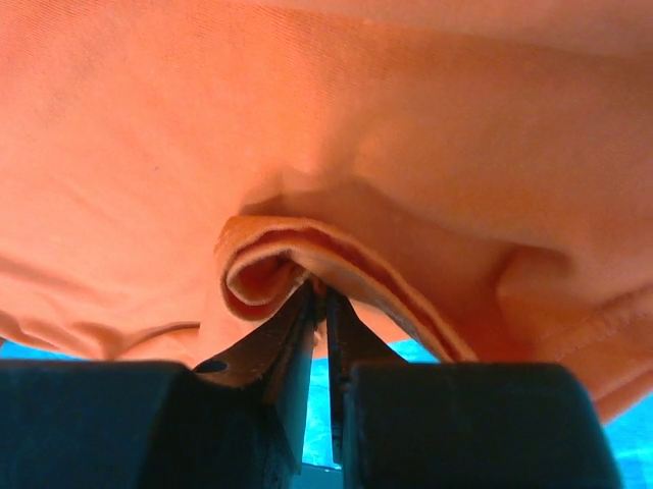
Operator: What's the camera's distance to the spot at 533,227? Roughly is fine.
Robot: It's 11 cm away.
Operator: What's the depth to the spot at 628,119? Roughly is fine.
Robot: Approximately 8 cm.
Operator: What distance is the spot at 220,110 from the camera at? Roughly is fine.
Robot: 11 cm from the camera.
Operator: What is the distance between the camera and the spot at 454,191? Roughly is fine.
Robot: The camera is 11 cm from the spot at 454,191.
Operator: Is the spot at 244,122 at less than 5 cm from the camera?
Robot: no
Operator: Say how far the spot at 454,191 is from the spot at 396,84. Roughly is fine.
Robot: I'd say 3 cm.
